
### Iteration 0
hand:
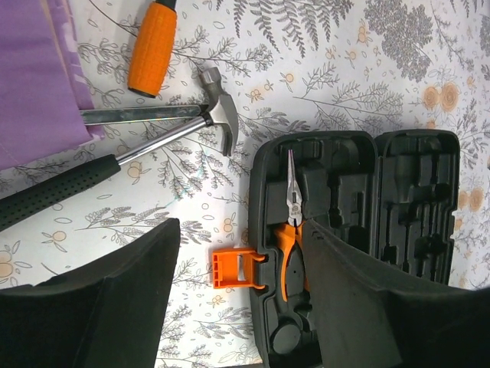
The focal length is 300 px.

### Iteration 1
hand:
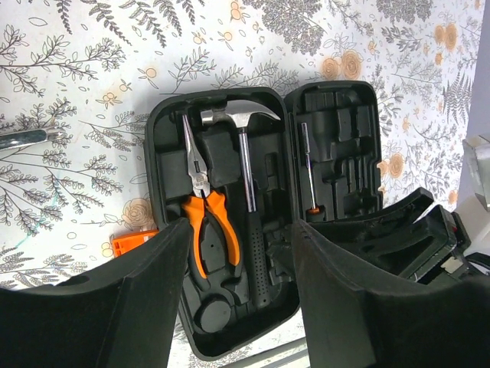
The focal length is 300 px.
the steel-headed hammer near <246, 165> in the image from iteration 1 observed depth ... 28.3 centimetres
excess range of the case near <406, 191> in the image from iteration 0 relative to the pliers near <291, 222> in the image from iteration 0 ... 8.1 centimetres

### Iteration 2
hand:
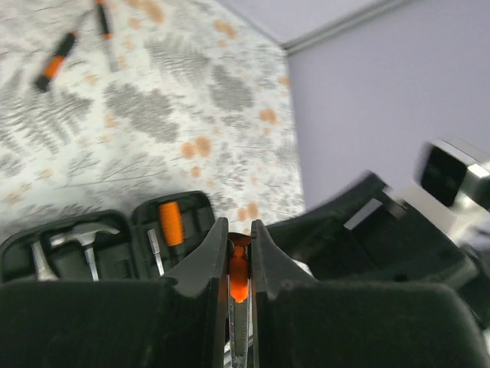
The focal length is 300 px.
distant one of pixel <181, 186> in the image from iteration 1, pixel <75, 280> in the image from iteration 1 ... pixel <181, 186> in the image from iteration 1
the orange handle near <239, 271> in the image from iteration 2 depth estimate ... 12.5 centimetres

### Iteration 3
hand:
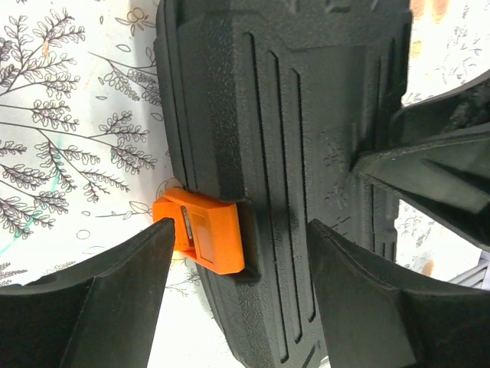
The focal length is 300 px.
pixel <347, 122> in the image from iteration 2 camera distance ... 82.4 centimetres
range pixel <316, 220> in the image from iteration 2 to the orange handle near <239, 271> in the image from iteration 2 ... 12.6 centimetres
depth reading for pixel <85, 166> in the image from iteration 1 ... 23.7 centimetres
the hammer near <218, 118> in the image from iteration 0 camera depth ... 24.9 centimetres
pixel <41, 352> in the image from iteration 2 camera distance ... 2.9 centimetres
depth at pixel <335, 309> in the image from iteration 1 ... 8.2 centimetres
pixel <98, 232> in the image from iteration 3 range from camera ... 16.1 centimetres
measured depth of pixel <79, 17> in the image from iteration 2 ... 39.1 centimetres
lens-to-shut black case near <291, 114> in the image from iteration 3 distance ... 13.5 centimetres
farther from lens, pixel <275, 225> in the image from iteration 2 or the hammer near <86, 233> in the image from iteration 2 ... the hammer near <86, 233> in the image from iteration 2
